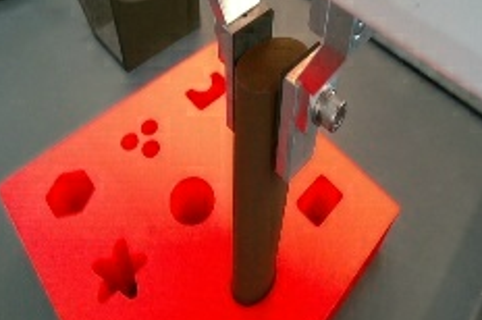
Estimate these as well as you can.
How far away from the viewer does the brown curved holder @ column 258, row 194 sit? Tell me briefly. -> The brown curved holder @ column 258, row 194 sits about 0.154 m away.
